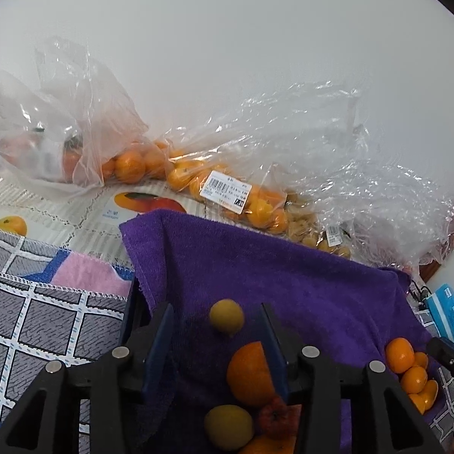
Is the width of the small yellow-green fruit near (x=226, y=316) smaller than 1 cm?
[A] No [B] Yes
[A]
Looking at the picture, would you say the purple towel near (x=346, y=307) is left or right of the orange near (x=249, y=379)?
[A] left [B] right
[B]
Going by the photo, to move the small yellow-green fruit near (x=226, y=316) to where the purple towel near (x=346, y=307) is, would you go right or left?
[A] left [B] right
[B]
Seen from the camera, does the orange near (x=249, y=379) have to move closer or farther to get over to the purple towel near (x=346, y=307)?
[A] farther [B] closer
[A]
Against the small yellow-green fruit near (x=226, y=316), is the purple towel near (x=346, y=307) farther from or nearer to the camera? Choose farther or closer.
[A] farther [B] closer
[A]
